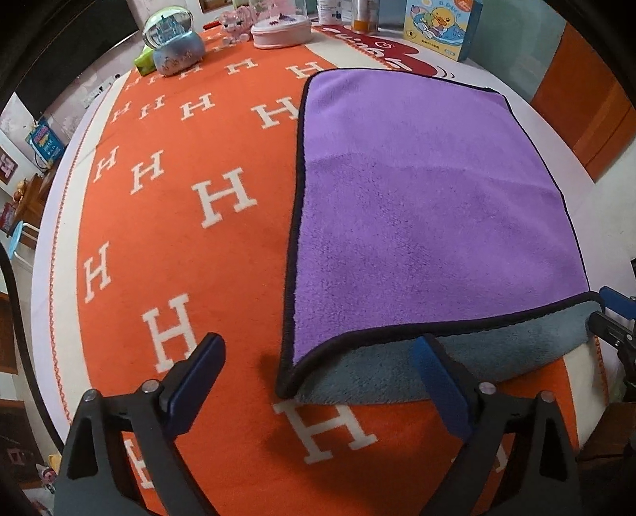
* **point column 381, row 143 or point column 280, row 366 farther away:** point column 381, row 143
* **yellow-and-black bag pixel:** no yellow-and-black bag visible
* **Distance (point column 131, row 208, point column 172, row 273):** 10.0 cm
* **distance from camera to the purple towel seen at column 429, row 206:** 15.4 cm
